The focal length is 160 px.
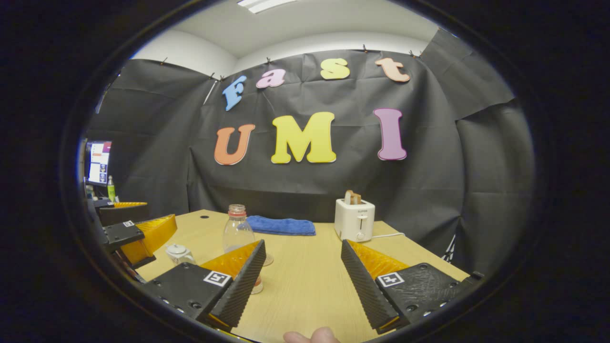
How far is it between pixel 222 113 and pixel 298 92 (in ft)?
2.15

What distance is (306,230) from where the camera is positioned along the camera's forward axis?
63.1 centimetres

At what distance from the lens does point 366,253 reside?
0.11 metres

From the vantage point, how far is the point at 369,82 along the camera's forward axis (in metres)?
0.74

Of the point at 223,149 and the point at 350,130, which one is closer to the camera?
the point at 350,130

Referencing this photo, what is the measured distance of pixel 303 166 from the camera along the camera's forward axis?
80.3 centimetres

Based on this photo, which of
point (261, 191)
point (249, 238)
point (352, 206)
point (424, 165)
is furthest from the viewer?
point (261, 191)

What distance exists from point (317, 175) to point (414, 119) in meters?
0.66

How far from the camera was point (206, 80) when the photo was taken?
1.06 m

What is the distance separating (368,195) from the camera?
717 mm

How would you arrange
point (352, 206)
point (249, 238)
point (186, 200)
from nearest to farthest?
1. point (249, 238)
2. point (352, 206)
3. point (186, 200)

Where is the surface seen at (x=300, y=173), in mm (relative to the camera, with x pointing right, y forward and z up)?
(-28, 803, 8)

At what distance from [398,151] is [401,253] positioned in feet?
1.77

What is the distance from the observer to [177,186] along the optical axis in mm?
933

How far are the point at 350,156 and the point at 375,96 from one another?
0.45 m

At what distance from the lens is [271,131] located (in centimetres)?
87.8

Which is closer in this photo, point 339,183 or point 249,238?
point 249,238

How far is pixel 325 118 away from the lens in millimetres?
790

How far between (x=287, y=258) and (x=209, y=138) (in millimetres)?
1120

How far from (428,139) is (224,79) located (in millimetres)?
1859

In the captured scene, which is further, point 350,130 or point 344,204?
point 350,130

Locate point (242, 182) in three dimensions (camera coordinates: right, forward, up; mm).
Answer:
(-392, 880, -50)

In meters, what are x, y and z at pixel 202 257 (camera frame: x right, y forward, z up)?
(-0.317, 0.317, -0.287)
